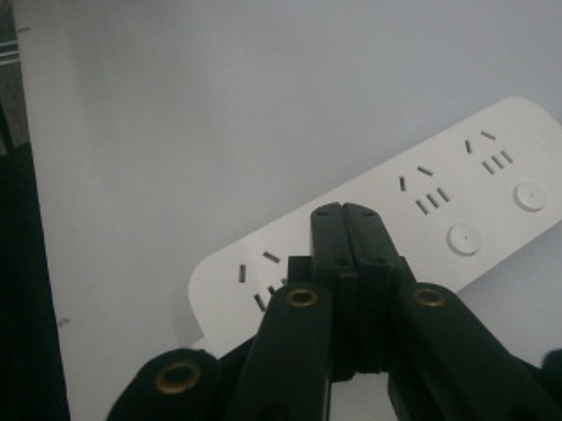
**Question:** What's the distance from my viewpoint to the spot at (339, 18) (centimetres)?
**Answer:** It's 26.6 centimetres away.

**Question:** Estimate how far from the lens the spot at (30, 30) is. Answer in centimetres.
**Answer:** About 25.5 centimetres from the camera.

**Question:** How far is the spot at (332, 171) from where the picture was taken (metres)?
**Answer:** Looks like 0.215 metres.

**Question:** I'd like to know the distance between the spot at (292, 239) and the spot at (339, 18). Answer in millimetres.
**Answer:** 182 millimetres

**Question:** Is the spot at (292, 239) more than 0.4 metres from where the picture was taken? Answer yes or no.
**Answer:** No

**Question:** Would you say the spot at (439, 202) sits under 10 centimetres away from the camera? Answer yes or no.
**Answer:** No

